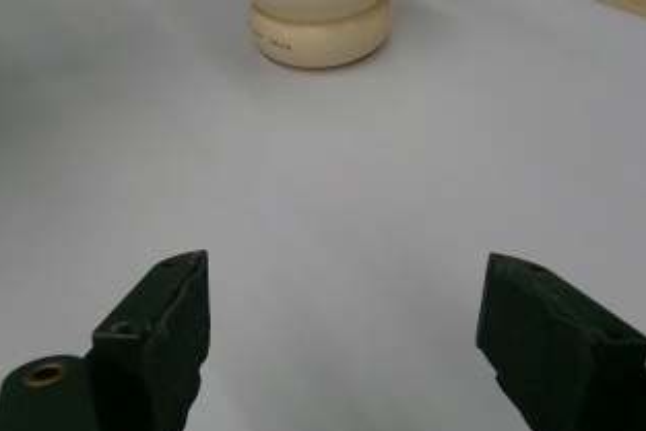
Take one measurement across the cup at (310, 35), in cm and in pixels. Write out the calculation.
Real size ~ 9.3 cm
Endpoints: (252, 35), (389, 35)
Size in the image = 389 - 252 = 137 px
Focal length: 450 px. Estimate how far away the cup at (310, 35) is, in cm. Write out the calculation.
Distance from the camera = focal length * real size / size in the image = 450 * 9.3 / 137 = 30.5 cm
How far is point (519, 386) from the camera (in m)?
0.086
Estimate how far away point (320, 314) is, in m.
0.200
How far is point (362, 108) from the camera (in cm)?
28.0
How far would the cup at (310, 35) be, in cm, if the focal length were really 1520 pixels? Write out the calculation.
Distance from the camera = focal length * real size / size in the image = 1520 * 9.3 / 137 = 103.2 cm
